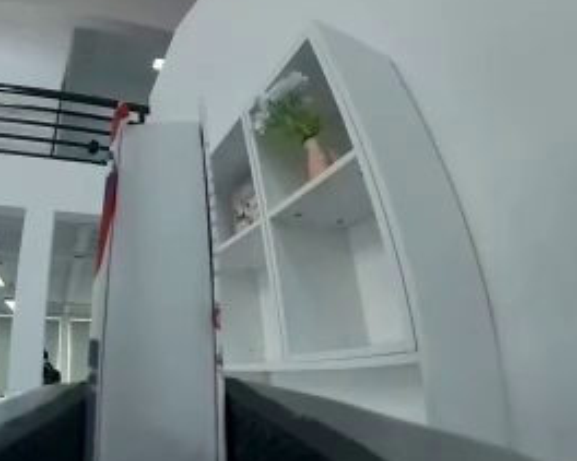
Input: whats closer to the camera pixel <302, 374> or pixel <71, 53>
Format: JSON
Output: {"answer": "pixel <302, 374>"}
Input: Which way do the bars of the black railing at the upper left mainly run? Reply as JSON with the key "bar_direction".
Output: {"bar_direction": "horizontal"}
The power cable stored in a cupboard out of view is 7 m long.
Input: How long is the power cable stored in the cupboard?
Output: The power cable is 7 m long.
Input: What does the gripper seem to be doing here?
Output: Holding a white, box-like item near shelves
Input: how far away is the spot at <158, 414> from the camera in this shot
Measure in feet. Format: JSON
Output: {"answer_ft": 0.3}
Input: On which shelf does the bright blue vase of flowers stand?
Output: The vase is pink, not blue.
